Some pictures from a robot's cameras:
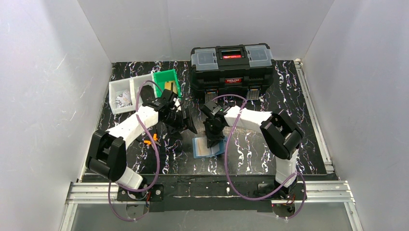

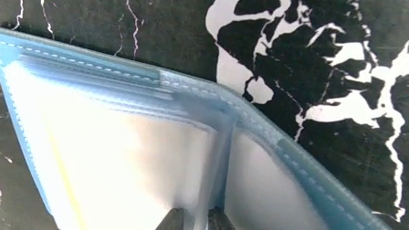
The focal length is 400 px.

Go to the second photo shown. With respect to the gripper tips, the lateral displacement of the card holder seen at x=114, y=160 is 3 cm left.
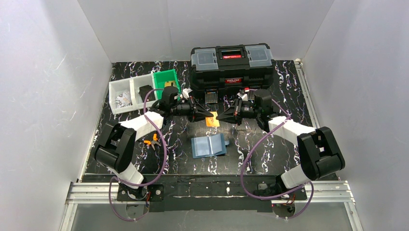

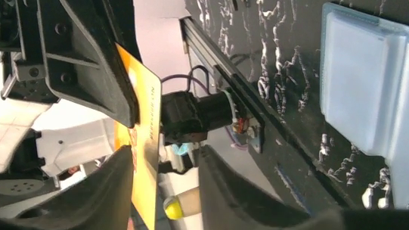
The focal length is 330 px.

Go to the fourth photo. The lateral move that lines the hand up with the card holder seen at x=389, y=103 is 15 cm right.
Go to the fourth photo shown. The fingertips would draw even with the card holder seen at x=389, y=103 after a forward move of 6 cm.
